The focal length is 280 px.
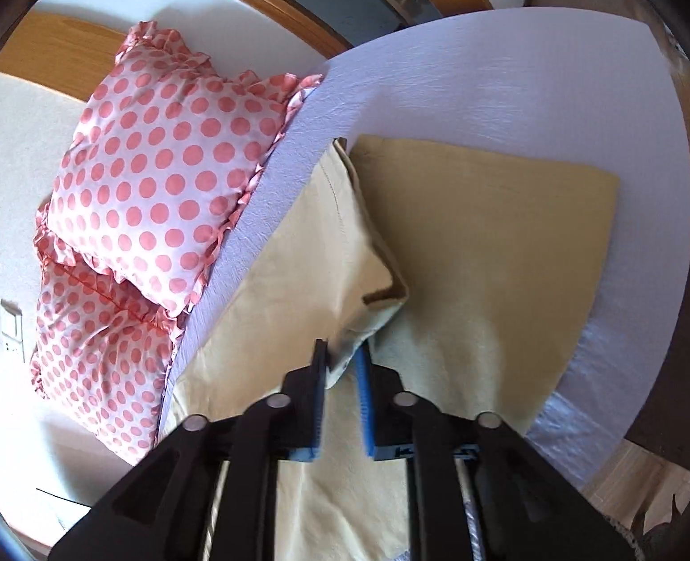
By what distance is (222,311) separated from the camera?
28.4 centimetres

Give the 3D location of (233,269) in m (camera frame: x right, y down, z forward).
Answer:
(-0.128, -0.012, 0.298)

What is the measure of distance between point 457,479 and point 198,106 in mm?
431

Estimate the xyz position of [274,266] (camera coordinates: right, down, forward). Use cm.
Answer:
(-5.9, -1.2, 22.8)

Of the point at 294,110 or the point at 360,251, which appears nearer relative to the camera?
the point at 360,251

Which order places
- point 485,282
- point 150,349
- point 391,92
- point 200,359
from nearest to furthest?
point 485,282, point 391,92, point 200,359, point 150,349

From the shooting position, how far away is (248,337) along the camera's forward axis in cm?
22.2

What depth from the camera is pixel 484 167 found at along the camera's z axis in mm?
115

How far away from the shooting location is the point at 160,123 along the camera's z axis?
27.1 centimetres

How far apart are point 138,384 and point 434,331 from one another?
53.8cm

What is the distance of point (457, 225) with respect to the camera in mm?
119

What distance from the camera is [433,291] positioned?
4.65 inches

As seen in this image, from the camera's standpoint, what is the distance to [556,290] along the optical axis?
7.9 cm

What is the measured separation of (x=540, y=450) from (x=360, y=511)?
0.088m

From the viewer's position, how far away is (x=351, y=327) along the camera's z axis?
0.380ft

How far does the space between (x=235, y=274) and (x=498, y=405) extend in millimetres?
278

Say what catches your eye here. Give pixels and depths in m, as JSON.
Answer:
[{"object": "bed", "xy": [497, 77], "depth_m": 0.120}]

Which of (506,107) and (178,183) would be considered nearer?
(506,107)
